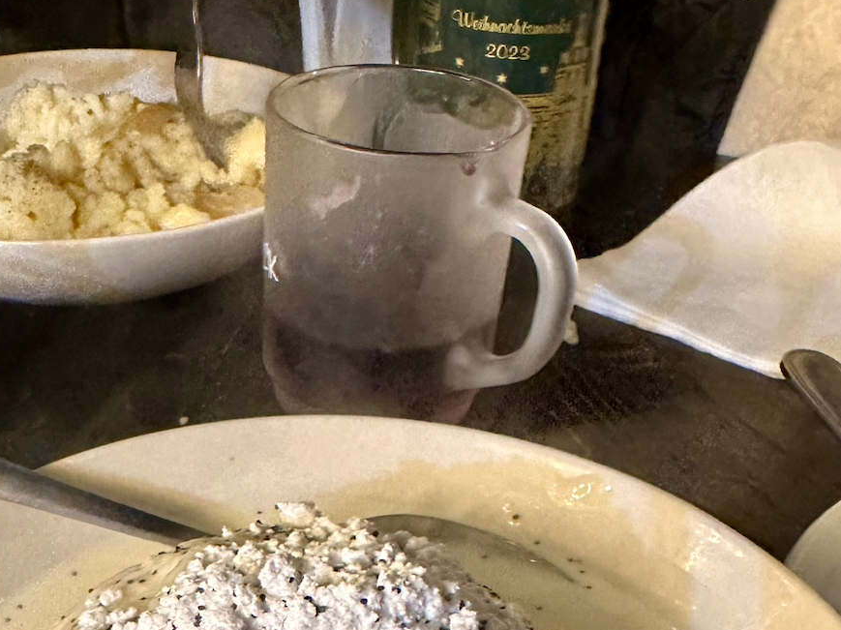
(1) What's the distance from my viewpoint to the spot at column 510, row 532 in cm? Just the number.
Solution: 35.5
(2) What distance is there between the frosted glass mug at column 400, row 243 and the spot at column 510, row 532 in cm? Just the number.
Solution: 8.5
(3) If you measured from the camera, how much farther would the green ceramic mug at column 517, row 32 be than the spot at column 353, row 162 in cm? Just the number.
Solution: 8.5
(4) Are the camera and the frosted glass mug at column 400, row 243 separated by more than 74 centimeters? Reply YES or NO.
Solution: NO
(5) Find the depth of the spot at column 307, row 455. I need it in cm. Just the number.
Solution: 36.0
(6) How far back from the lens is the spot at column 468, row 171 in cm? Just the number.
Solution: 36.4
(7) what's the real distance the green ceramic mug at column 517, row 32 to the spot at column 307, row 455
I need it in cm. Just the number.
Solution: 17.5
